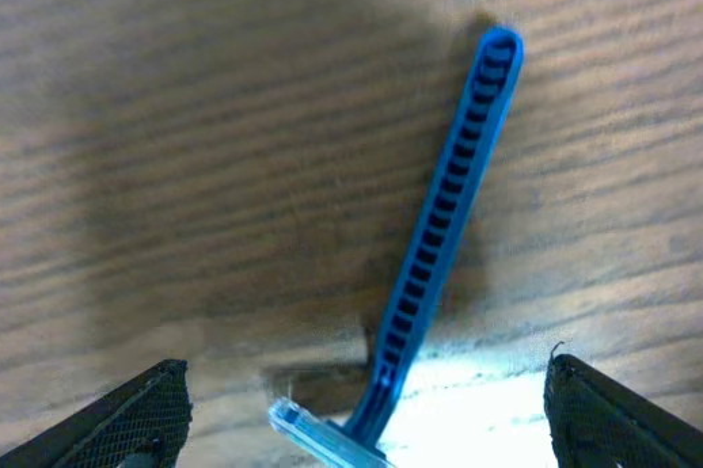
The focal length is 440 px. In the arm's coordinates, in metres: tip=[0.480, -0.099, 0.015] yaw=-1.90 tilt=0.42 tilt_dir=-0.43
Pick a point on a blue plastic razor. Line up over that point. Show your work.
Blue plastic razor: pixel (338, 445)
Spot straight below the gripper: (352, 346)
Offset right in the image ≈ -0.003 m
Offset up in the image ≈ -0.023 m
Image right, in the arm's axes = (cos(yaw), sin(yaw)) = (cos(-1.90), sin(-1.90)) = (-0.323, -0.946)
Image up, in the arm's axes = (-sin(yaw), cos(yaw)) = (0.946, -0.323)
Move = offset right × image right + offset up × image up = -0.003 × (-0.323, -0.946) + (-0.023) × (0.946, -0.323) = (-0.021, 0.010) m
Target = tip + move = (0.480, -0.099) + (-0.021, 0.010) = (0.459, -0.089) m
Distance to move = √((-0.021)² + 0.010²) = 0.023 m
Lined up before the move (within 0.02 m)? 0.023 ≥ 0.02, so no
